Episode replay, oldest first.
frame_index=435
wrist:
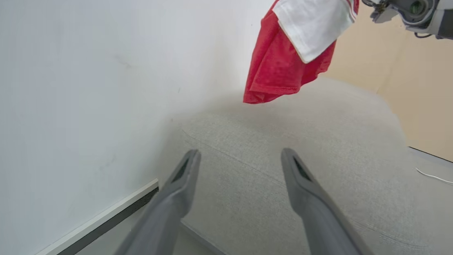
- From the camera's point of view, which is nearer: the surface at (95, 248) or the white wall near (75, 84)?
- the white wall near (75, 84)
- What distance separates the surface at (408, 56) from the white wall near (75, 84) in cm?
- around 145.8 centimetres
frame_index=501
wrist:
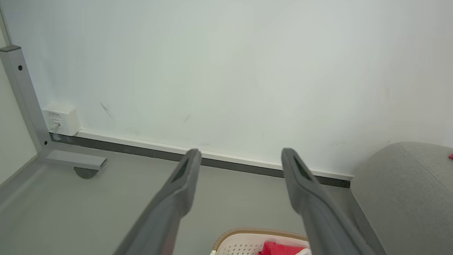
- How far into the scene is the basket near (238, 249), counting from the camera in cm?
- around 43.9 centimetres
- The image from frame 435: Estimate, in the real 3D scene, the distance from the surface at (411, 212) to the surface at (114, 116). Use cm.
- around 58.3 centimetres
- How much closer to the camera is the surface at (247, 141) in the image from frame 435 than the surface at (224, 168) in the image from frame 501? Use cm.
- 40.8 centimetres
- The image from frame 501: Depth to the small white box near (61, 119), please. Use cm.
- around 66.1 centimetres
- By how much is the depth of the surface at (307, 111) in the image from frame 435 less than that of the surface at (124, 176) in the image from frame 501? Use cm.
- 15.8 centimetres
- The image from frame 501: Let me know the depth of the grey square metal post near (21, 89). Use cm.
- around 49.0 centimetres
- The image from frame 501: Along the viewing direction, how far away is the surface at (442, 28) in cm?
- around 51.5 centimetres
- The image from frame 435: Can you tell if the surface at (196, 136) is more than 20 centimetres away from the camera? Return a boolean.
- true
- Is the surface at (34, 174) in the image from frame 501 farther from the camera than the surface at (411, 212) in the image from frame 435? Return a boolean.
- true
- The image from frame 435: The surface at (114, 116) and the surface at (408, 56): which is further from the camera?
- the surface at (408, 56)
